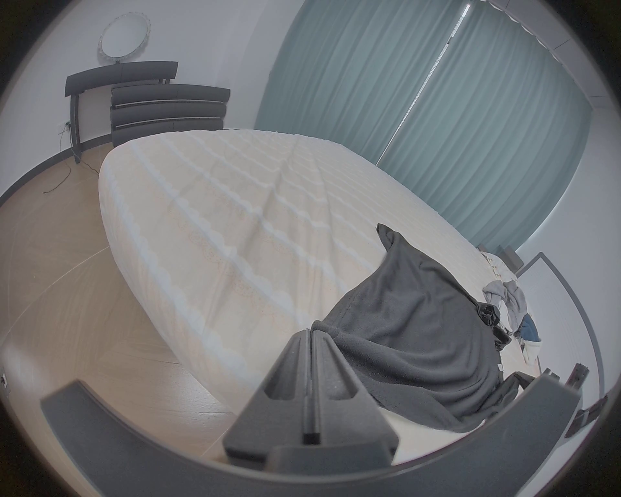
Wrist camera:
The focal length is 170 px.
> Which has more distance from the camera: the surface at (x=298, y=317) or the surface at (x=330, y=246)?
surface at (x=330, y=246)
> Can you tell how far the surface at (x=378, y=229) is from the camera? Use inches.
14.2
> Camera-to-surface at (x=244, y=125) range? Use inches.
70.1
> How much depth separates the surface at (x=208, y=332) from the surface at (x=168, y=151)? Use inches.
5.3
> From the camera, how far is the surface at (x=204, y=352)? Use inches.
4.6
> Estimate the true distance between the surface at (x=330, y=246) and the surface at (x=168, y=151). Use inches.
15.4
